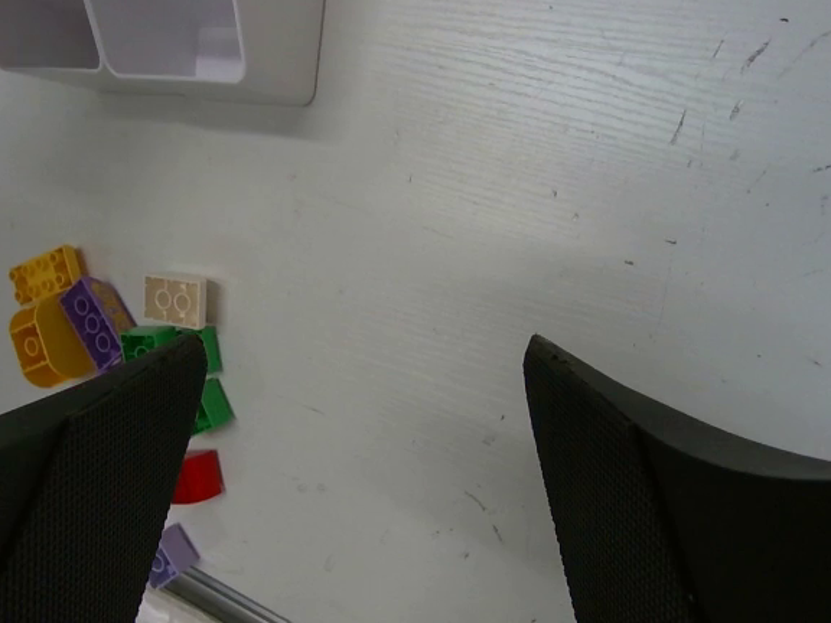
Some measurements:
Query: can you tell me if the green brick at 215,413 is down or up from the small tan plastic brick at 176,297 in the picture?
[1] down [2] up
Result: 1
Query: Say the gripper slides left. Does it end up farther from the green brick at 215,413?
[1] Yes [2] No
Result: 2
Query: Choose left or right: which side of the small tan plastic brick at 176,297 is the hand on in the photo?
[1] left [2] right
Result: 2
